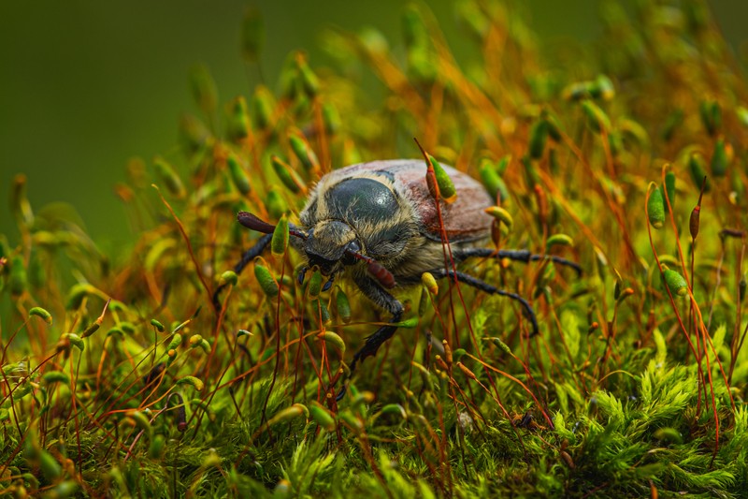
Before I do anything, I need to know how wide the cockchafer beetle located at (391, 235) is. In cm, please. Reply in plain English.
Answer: That'd be about 1.3 cm.
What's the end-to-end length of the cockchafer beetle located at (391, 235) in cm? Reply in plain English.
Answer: 2.3 cm or so.
